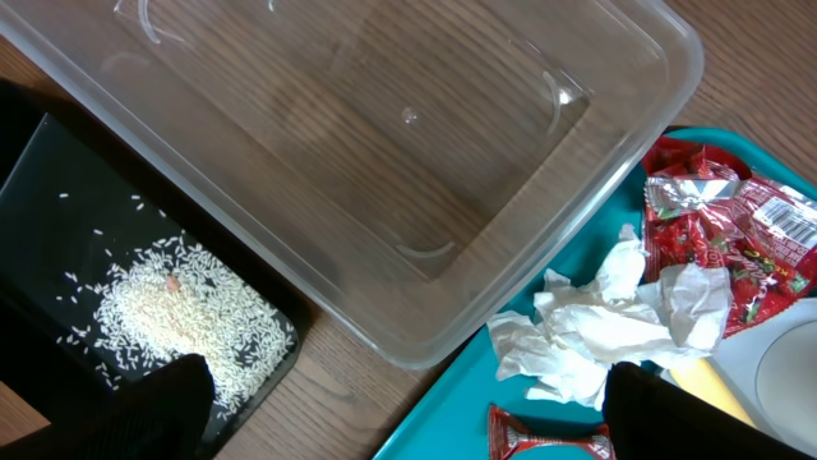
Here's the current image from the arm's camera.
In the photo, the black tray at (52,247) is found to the left of the gripper.
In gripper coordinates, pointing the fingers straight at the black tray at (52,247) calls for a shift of 27.4 centimeters left and 7.8 centimeters down.
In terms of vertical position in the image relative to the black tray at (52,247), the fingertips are further down.
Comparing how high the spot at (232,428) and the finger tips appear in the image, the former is lower.
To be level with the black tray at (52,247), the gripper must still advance 20.7 centimeters.
